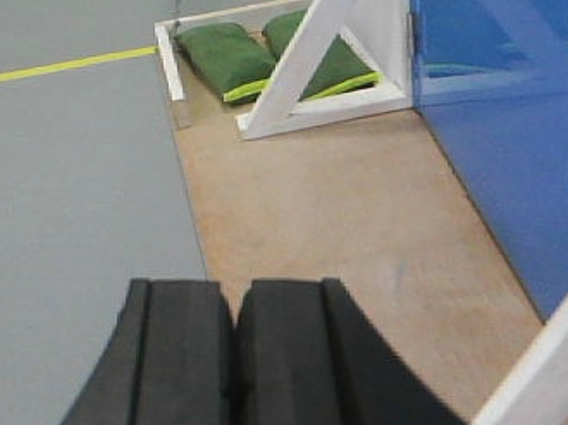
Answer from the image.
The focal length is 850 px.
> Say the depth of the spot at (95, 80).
236.2 centimetres.
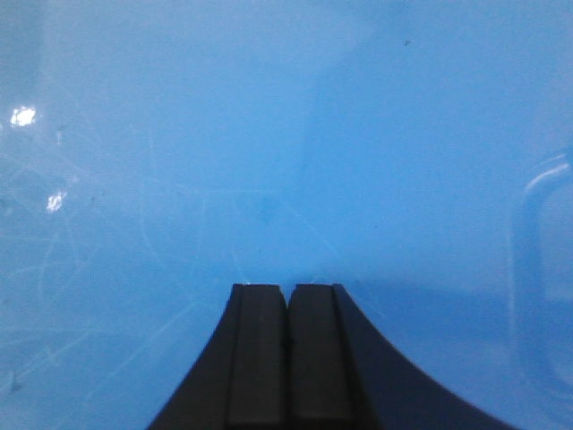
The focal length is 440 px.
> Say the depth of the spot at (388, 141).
15.6 centimetres.
